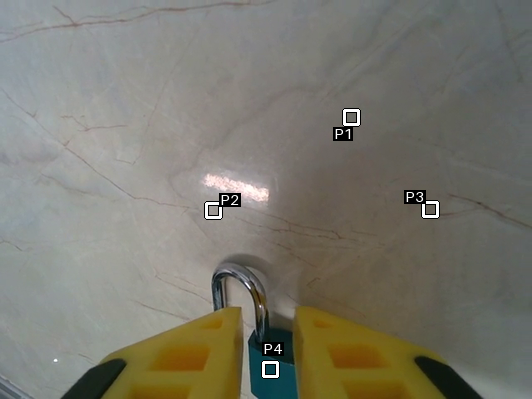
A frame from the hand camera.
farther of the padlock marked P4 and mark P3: the padlock marked P4
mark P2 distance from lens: 95 millimeters
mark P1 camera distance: 69 millimeters
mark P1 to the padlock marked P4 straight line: 75 millimeters
